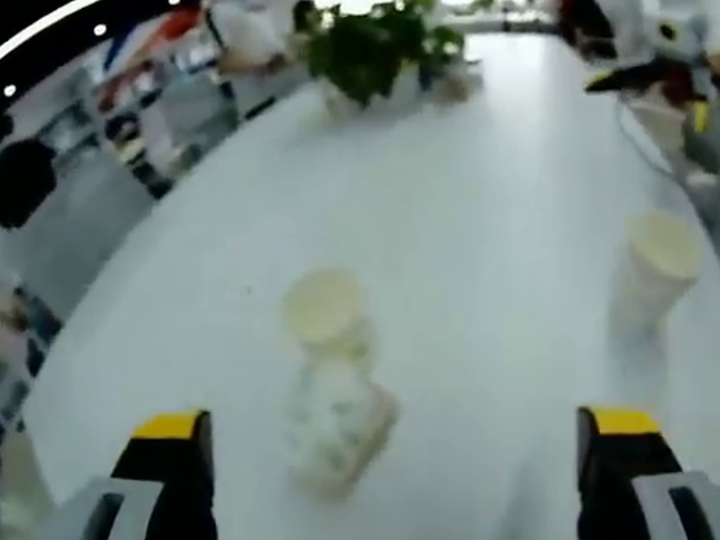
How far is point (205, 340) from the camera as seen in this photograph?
378mm

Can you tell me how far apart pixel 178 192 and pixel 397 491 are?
35.27 inches

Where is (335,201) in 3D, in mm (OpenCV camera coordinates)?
(-39, -106, 503)

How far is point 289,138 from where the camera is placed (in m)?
0.790

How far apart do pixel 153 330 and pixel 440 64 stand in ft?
2.623

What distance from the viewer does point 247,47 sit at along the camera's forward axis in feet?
3.506

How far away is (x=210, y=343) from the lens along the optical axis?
37.2cm

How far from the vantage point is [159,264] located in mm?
554

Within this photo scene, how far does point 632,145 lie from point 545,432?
0.537m

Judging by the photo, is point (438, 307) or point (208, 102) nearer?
point (438, 307)

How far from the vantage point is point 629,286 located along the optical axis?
20.4cm

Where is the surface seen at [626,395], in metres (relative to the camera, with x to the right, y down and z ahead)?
(0.220, 0.106, 0.191)

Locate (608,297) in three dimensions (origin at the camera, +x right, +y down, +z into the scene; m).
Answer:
(0.245, 0.027, 0.258)

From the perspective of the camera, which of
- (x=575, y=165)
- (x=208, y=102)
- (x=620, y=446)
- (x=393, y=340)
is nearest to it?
(x=620, y=446)

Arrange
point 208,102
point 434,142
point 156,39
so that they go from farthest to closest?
point 156,39 > point 208,102 > point 434,142

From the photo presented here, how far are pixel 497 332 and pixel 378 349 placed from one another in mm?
112

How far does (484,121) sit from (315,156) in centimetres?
35.4

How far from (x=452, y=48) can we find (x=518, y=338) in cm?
67.8

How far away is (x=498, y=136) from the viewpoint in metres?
0.518

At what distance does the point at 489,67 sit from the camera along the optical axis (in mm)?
872

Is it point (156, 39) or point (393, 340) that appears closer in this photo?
point (393, 340)

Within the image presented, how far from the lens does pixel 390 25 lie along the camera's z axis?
1.750 feet

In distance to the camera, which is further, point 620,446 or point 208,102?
point 208,102
